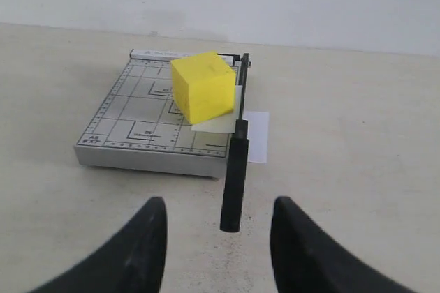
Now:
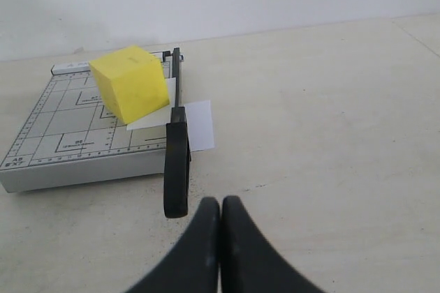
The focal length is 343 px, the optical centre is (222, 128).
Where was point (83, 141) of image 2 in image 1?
[152, 132]
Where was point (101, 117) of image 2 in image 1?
[169, 112]
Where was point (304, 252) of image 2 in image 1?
hidden
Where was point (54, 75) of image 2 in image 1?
[131, 59]
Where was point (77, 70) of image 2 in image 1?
[152, 58]
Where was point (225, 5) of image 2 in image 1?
[301, 17]
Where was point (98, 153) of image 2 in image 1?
[164, 148]
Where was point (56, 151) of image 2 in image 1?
[128, 137]
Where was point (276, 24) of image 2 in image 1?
[347, 45]
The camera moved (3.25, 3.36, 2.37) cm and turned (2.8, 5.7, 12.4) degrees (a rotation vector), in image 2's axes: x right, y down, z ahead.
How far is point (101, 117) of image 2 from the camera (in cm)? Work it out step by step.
In image 1: (169, 112)
Lens distortion: small
Without the rotation = (169, 112) rotated by (-2.8, -5.7, -12.4) degrees = (133, 144)
Disparity in x = 133 - 101 = 32 px
Pixels from centre = 133 - 222 = -89 px
Depth = (focal length * move right - pixels from centre * move ahead) / disparity = (343 * 3.25 - (-89) * 2.37) / 32 = (1114.75 - (-210.93)) / 32 = 1325.68 / 32 = 41.4 cm
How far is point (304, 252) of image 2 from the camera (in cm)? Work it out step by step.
In image 1: hidden, so can't triangulate
Depth by eye: about 29.1 cm
